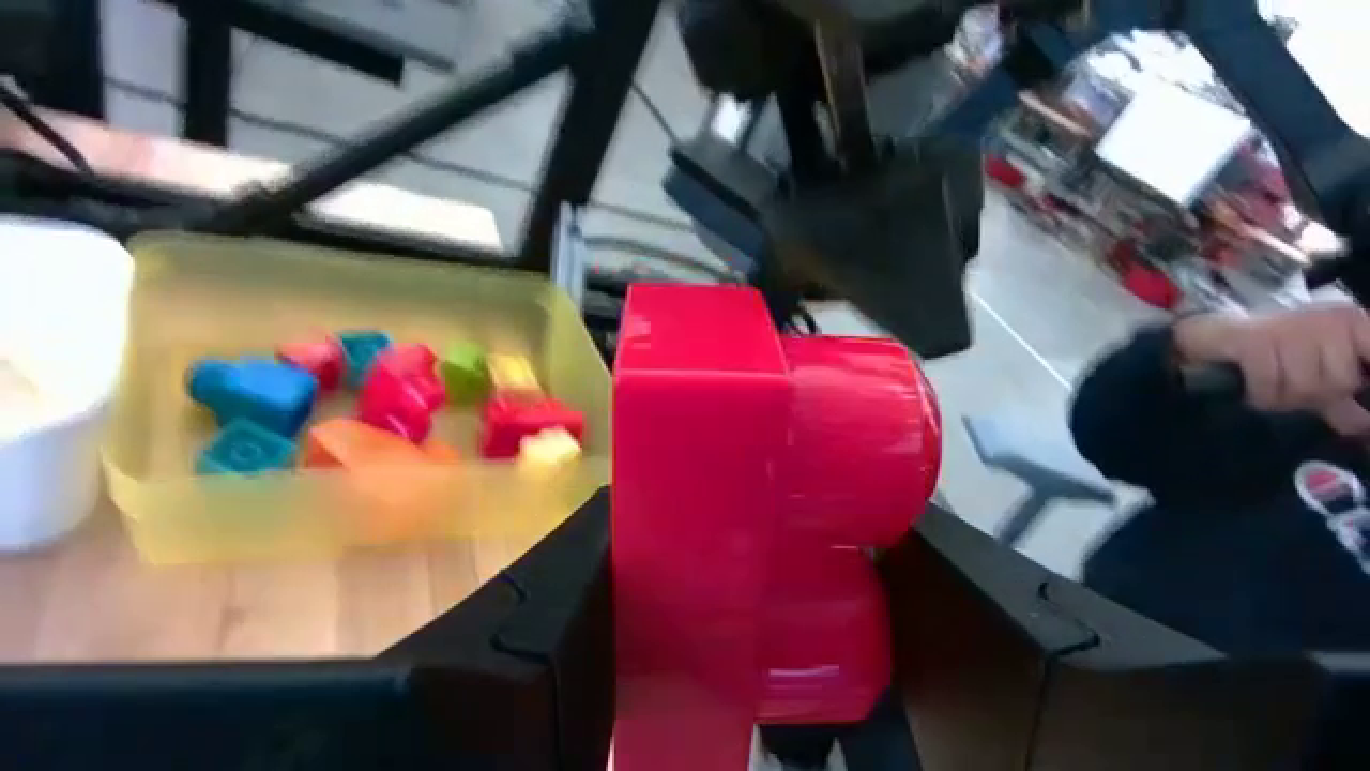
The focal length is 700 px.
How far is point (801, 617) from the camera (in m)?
0.081
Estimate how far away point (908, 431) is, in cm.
7.6
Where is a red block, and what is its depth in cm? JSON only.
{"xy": [521, 416], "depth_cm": 43.8}
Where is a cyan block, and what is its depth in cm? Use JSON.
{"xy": [249, 450], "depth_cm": 34.8}
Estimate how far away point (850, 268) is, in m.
0.157
